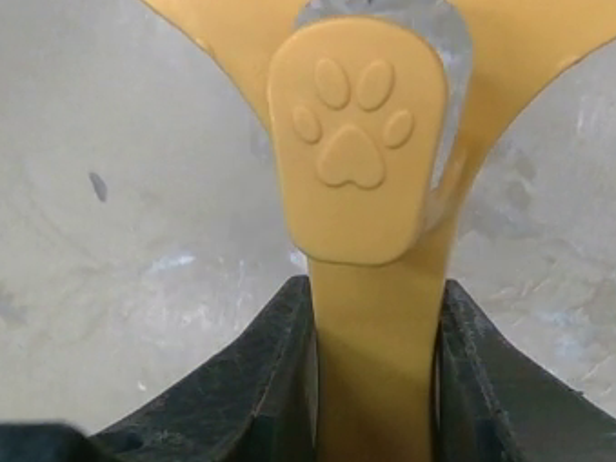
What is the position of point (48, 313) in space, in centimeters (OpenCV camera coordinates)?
(-12.4, 3.9, 39.5)

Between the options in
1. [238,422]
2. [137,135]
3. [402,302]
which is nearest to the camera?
[238,422]

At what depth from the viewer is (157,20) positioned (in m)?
0.366

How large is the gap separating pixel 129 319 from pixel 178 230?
0.162 ft

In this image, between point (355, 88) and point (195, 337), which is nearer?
point (355, 88)

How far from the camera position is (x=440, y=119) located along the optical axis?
9.1cm

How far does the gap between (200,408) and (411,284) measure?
0.116 feet

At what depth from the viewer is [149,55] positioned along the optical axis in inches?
14.52

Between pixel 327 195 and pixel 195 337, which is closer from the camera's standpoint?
pixel 327 195

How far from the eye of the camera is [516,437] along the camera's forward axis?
0.077 meters

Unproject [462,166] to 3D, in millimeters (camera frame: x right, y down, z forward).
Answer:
(21, -9, 106)

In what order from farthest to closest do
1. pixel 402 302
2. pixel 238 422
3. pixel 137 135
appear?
pixel 137 135 → pixel 402 302 → pixel 238 422

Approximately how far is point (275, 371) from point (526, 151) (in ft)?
0.820

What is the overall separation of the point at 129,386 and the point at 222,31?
0.309 m

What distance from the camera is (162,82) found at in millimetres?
368

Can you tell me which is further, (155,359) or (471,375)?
(155,359)

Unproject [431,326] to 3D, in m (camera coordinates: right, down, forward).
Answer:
(0.018, 0.014, 0.113)

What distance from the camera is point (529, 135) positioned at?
0.325 meters

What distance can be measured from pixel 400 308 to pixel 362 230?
1.7 cm

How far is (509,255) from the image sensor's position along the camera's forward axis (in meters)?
0.331

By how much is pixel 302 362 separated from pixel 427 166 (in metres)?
0.035

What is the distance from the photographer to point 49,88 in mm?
384

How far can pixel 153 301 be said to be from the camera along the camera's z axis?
37.9 cm
